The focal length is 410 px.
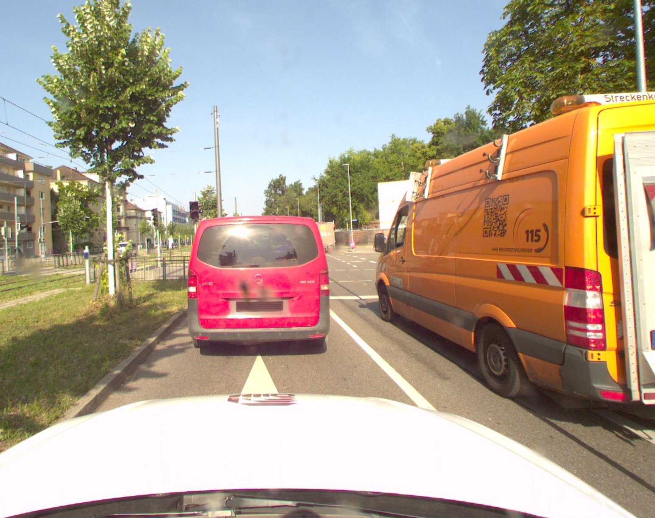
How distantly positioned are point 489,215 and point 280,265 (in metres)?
2.32

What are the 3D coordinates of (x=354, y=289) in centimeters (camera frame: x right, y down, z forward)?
(69, 89, 1265)

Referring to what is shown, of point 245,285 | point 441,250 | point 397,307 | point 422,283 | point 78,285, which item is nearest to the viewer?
point 245,285

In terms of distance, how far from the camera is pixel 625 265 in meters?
3.24

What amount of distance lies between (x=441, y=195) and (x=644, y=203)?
2.54 meters

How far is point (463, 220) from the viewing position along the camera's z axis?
16.4 feet

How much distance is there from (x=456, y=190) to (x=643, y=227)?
7.00 ft

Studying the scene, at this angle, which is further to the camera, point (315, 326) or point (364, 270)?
point (364, 270)

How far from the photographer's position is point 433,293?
5.78 meters

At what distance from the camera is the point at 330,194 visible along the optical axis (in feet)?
244

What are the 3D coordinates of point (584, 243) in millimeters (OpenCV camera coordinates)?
(1838, -123, 3422)

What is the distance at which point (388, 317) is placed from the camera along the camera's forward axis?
8.02m

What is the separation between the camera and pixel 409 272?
6634 mm

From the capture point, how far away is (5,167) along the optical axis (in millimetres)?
53397

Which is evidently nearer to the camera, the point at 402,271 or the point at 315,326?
the point at 315,326

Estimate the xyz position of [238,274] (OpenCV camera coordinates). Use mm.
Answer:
(-1123, 193, 4957)

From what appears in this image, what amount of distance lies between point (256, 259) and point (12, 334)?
433 cm

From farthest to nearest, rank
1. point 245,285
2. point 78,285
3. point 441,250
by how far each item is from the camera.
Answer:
point 78,285
point 441,250
point 245,285

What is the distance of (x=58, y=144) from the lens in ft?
24.4

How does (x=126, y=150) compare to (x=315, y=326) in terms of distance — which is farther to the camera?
(x=126, y=150)

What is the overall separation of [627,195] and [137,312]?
293 inches

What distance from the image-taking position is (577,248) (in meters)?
3.42

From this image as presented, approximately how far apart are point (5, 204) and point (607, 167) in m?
70.7
